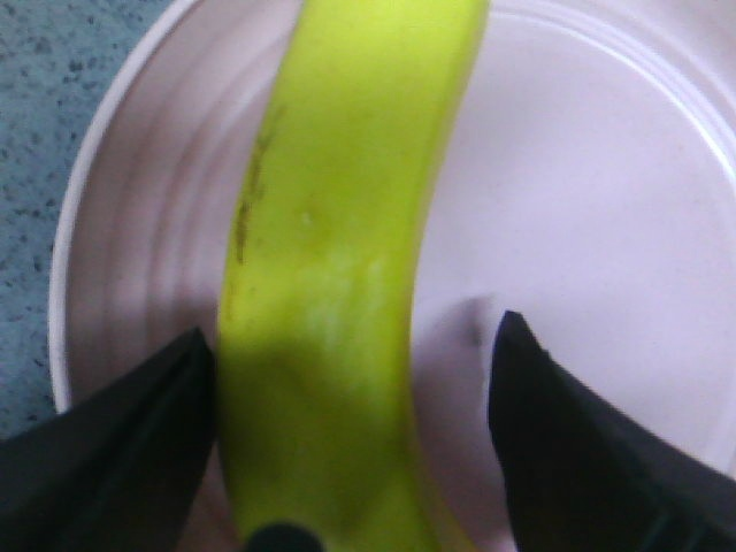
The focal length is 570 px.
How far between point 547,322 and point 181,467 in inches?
3.76

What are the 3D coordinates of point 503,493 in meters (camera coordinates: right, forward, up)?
(0.033, 0.142, -0.060)

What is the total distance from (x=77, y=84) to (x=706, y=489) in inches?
6.04

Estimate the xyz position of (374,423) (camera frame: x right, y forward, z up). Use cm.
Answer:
(0.1, 10.0, -3.0)

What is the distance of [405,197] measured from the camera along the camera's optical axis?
103 mm

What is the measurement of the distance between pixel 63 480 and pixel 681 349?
0.478 ft

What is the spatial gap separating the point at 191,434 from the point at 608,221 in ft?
0.382

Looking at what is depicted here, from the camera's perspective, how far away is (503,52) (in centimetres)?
15.3

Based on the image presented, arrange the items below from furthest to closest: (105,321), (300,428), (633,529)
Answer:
(105,321) > (300,428) > (633,529)

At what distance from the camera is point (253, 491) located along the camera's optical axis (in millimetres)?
104

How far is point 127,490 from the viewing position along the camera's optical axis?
0.081m

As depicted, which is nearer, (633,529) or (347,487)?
(633,529)

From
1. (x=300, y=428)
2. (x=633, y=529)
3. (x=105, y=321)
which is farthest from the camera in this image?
(x=105, y=321)

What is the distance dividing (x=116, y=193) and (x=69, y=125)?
3.2cm

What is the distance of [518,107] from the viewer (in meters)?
0.153

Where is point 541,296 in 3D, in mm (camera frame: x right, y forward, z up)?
(45, 150, -11)

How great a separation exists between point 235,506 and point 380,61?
8.7cm

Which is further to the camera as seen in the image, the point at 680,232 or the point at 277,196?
the point at 680,232

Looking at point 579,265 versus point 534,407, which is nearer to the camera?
point 534,407

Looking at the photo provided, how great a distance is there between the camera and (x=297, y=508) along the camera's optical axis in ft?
0.331

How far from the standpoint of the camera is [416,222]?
4.18 inches

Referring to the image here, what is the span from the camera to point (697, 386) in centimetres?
15.1

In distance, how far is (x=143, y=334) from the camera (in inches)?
4.98
